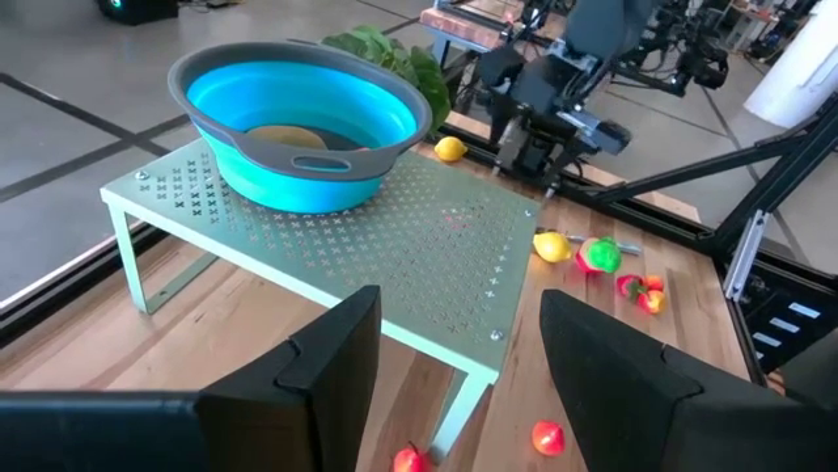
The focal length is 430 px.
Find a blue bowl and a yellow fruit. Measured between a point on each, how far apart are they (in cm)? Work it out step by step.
Blue bowl: pixel (245, 85), depth ≈ 38.2 cm
Yellow fruit: pixel (551, 243), depth ≈ 60.7 cm
Difference across the image ≈ 37.5 cm
Depth difference = 60.7 - 38.2 = 22.5 cm
Distance = √(difference across the image² + depth difference²) = √(37.5² + 22.5²) = 43.7 cm
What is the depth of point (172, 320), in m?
0.41
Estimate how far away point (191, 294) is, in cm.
44.0
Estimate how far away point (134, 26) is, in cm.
287.4
